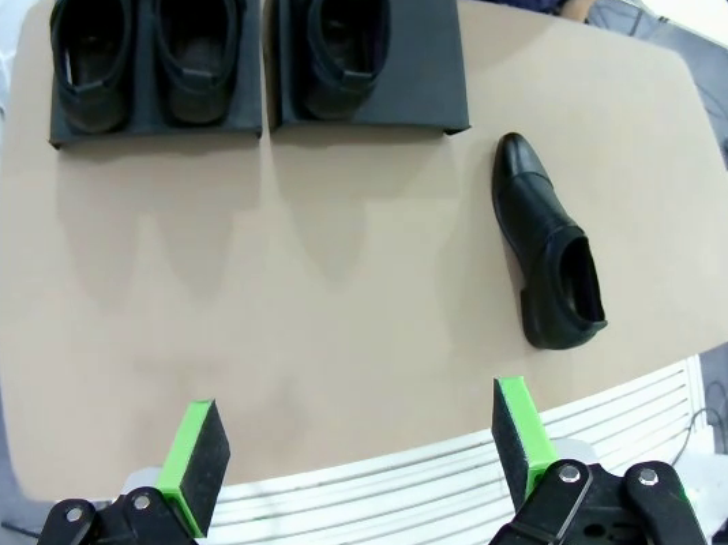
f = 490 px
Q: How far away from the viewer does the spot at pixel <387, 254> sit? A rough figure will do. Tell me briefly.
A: Roughly 54 cm from the viewpoint.
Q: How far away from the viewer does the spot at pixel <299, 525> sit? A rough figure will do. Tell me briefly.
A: Roughly 58 cm from the viewpoint.
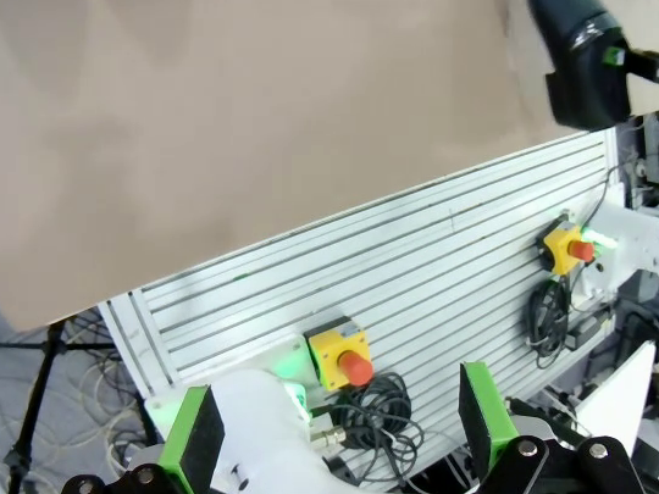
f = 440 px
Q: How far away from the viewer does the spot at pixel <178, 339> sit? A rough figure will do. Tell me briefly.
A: Roughly 55 cm from the viewpoint.
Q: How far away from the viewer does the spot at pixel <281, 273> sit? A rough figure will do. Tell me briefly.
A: Roughly 59 cm from the viewpoint.
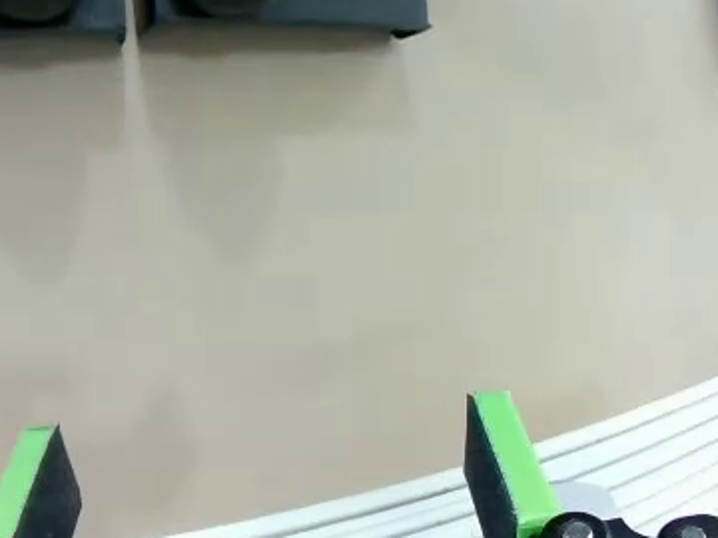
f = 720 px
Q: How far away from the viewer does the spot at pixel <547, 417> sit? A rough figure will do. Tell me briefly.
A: Roughly 60 cm from the viewpoint.
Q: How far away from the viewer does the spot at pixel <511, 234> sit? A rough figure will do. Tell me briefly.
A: Roughly 61 cm from the viewpoint.
